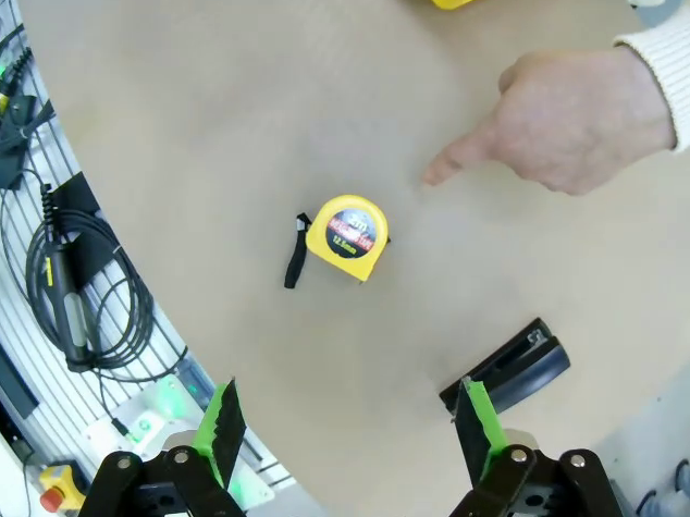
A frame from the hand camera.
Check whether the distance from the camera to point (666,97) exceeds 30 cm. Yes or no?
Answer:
No.
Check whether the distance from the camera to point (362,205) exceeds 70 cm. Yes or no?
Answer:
No.
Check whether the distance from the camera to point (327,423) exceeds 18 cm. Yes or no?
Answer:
Yes.
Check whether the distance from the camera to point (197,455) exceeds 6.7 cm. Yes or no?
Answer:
Yes.
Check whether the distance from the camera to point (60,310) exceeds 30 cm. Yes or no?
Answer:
Yes.
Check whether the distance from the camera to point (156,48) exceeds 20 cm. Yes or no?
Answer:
Yes.
